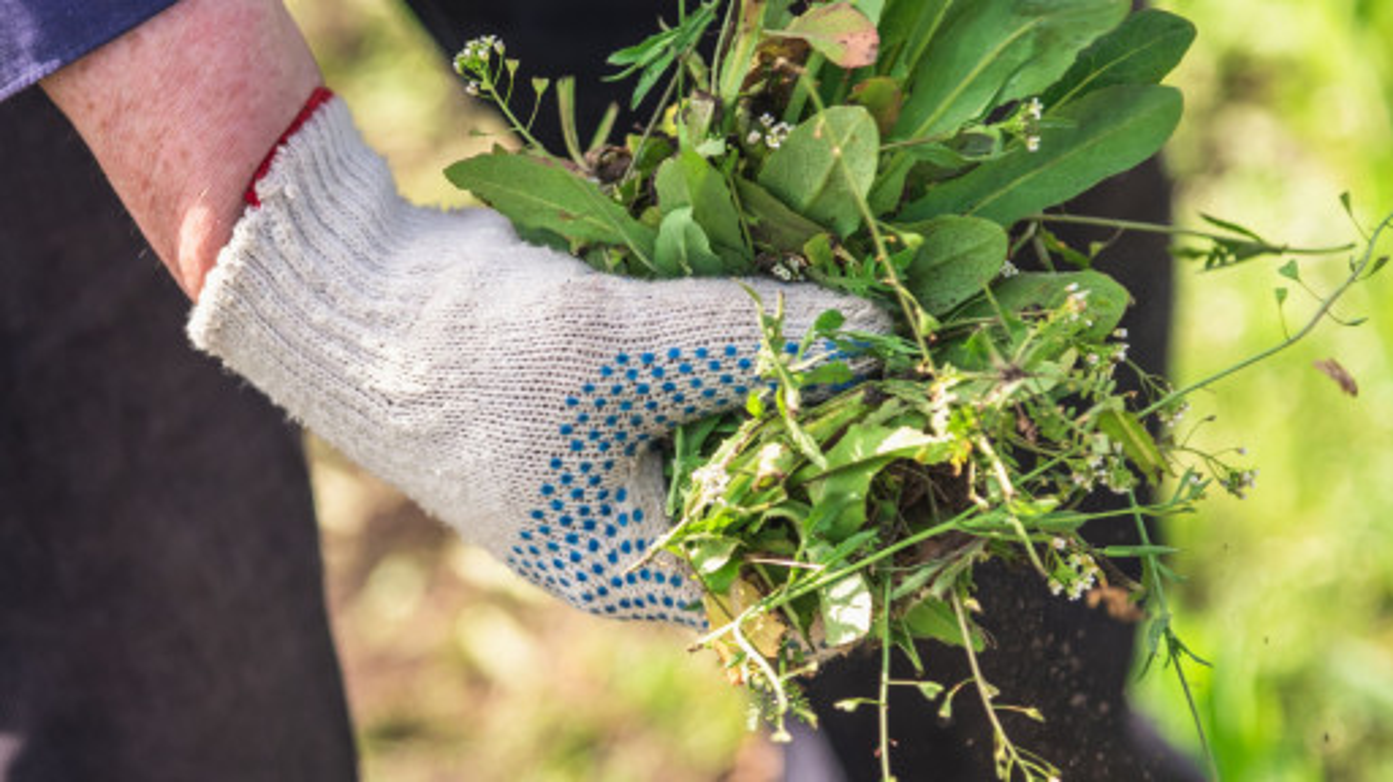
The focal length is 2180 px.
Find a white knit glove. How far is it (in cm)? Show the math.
Position in the image: (481, 362)
Edge pixels: (237, 237), (661, 465)
Apparent size = sqrt((661 - 237)**2 + (465 - 237)**2) = 481 px
Real size ~ 15.0 cm
Distance = focal length * real size / apparent size = 2180 * 15.0 / 481 = 68.0 cm
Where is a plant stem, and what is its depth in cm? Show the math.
Position in the image: (1185, 232)
Edge pixels: (1027, 218), (1350, 248)
Apparent size = sqrt((1350 - 1027)**2 + (248 - 218)**2) = 324 px
Real size ~ 9.4 cm
Distance = focal length * real size / apparent size = 2180 * 9.4 / 324 = 63.2 cm
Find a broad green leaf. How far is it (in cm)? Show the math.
Position in the image: (1063, 156)
Edge pixels: (902, 218), (1179, 99)
Apparent size = sqrt((1179 - 902)**2 + (218 - 99)**2) = 301 px
Real size ~ 8.9 cm
Distance = focal length * real size / apparent size = 2180 * 8.9 / 301 = 64.5 cm
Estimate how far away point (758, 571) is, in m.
0.644
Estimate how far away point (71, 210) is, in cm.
82.1
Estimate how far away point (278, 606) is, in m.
0.923
